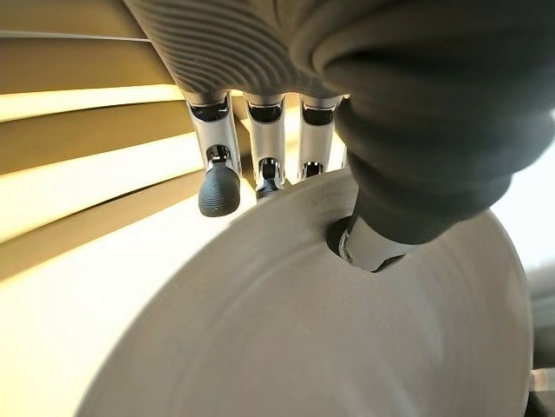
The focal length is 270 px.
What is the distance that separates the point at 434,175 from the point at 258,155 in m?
0.110

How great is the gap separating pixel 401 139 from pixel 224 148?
10.2 centimetres

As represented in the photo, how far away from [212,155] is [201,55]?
6.4cm

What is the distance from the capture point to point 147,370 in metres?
0.103

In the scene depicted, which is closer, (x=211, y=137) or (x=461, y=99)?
(x=461, y=99)

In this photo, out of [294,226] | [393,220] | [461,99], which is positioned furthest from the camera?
[294,226]

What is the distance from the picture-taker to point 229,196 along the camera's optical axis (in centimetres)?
13.6

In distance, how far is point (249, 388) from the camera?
0.472 feet

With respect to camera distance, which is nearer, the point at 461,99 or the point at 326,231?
the point at 461,99

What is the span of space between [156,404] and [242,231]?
0.076m

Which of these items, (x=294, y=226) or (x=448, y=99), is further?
(x=294, y=226)

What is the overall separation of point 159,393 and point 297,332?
7.5 centimetres

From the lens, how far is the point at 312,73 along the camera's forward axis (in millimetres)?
72

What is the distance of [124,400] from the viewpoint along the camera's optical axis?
98mm

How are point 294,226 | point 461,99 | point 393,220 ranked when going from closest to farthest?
point 461,99 < point 393,220 < point 294,226

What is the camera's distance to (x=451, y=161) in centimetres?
5.9

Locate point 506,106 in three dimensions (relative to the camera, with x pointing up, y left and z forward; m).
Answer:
(0.022, -0.041, 0.050)

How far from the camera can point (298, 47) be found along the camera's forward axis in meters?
0.065

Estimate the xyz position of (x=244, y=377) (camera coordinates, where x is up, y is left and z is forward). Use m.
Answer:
(-0.080, 0.020, 0.142)

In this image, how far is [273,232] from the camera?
0.368 feet

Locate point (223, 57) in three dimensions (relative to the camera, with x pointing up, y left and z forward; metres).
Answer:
(0.051, 0.018, 0.083)

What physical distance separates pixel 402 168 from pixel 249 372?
129 millimetres

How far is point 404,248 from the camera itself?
93mm
